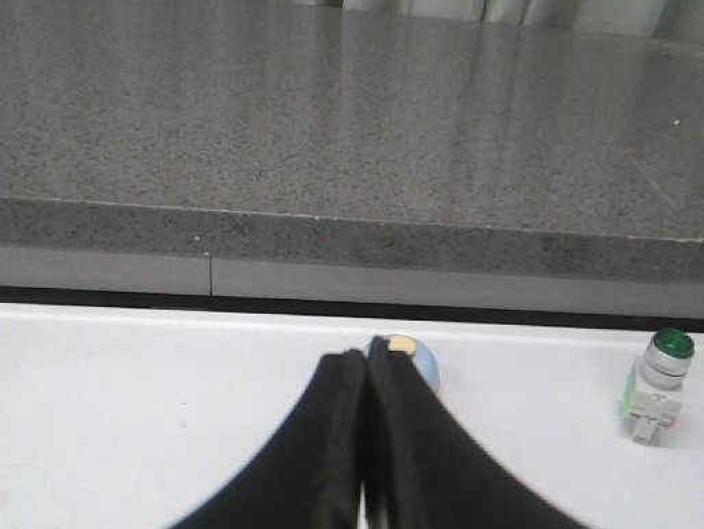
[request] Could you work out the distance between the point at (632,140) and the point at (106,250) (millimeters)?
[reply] 505 millimeters
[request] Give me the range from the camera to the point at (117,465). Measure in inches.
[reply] 16.4 inches
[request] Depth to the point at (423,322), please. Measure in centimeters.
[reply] 55.4 centimeters
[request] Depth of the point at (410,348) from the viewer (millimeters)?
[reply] 491 millimeters
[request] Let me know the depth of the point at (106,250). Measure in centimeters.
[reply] 50.1 centimeters
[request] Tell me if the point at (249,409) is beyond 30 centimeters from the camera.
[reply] Yep
